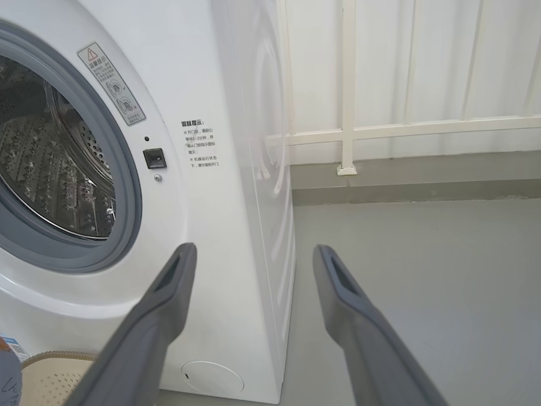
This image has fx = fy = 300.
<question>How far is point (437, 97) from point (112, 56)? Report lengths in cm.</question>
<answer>Around 102.9cm.</answer>
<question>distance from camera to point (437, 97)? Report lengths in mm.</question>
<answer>Around 995mm.</answer>
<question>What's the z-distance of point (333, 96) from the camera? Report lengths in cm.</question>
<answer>Around 101.0cm.</answer>
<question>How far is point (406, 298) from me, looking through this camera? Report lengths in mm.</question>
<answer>Around 677mm.</answer>
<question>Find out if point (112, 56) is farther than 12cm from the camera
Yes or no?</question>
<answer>Yes.</answer>
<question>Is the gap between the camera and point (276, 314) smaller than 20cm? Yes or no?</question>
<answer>No.</answer>
